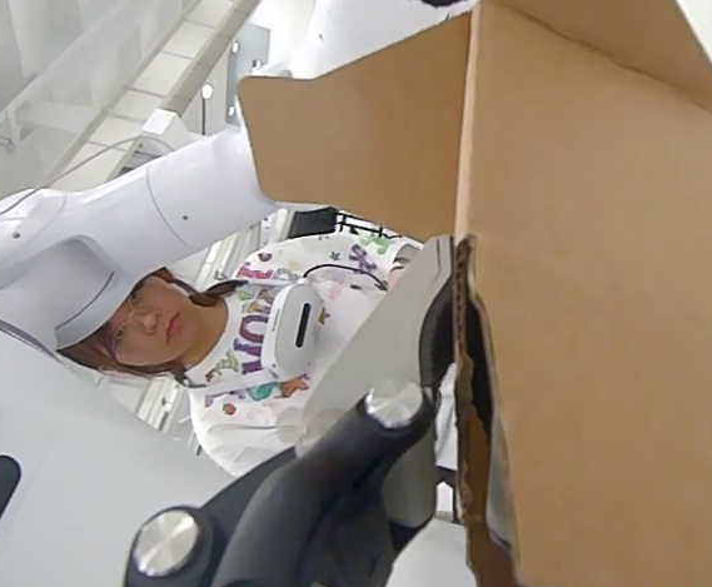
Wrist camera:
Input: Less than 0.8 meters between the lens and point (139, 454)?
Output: yep
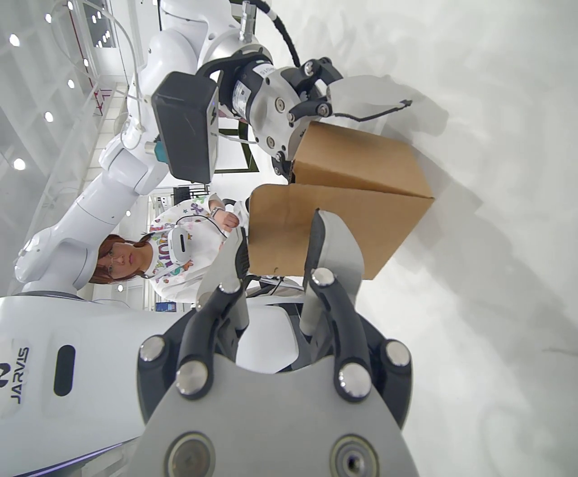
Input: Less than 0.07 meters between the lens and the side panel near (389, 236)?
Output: nope
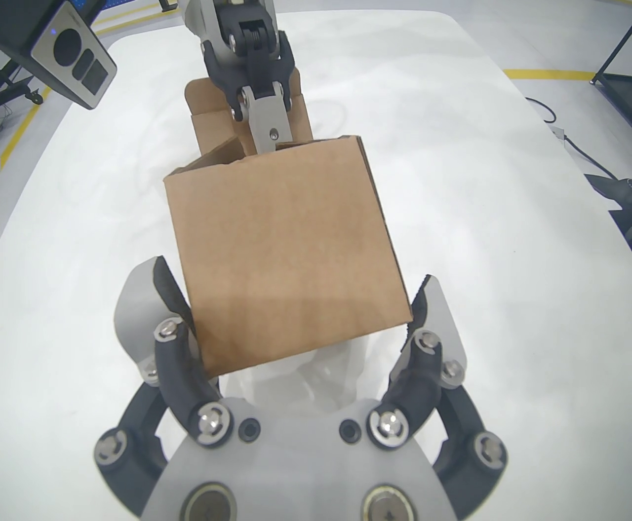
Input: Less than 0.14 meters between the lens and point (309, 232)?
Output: yep
